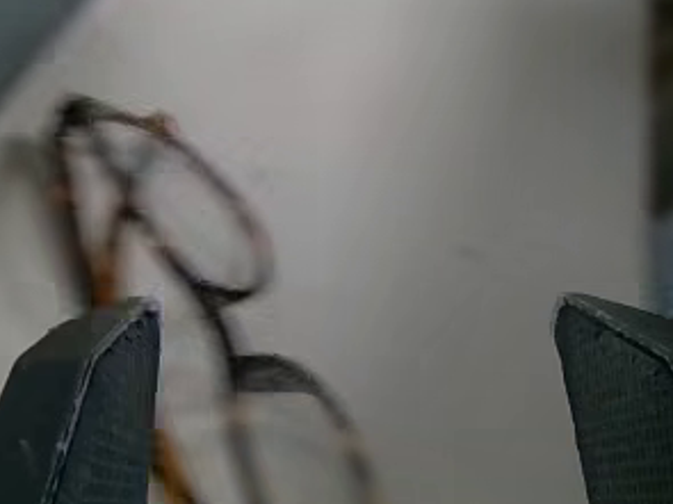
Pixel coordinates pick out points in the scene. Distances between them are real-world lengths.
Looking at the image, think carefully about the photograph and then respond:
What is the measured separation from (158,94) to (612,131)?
14.9cm

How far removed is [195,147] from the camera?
21.6 centimetres

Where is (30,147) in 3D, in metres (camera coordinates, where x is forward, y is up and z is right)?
(0.197, 0.023, -0.068)

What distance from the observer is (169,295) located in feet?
0.641

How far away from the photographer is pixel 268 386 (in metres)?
0.195

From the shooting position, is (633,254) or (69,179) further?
(633,254)

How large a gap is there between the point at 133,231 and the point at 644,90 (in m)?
0.193

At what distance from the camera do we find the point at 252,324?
201mm

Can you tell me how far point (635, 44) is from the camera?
32.0 centimetres

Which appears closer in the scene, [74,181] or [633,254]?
[74,181]

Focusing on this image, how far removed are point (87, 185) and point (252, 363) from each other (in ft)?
0.177

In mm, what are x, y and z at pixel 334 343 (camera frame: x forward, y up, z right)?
(208, -21, -1)

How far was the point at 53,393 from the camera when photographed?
0.236ft

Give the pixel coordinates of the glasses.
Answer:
(222, 384)

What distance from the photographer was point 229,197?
0.703 feet

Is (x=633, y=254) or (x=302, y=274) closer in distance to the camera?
(x=302, y=274)

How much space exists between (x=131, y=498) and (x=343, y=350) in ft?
0.412

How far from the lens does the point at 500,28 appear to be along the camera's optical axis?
29.1cm
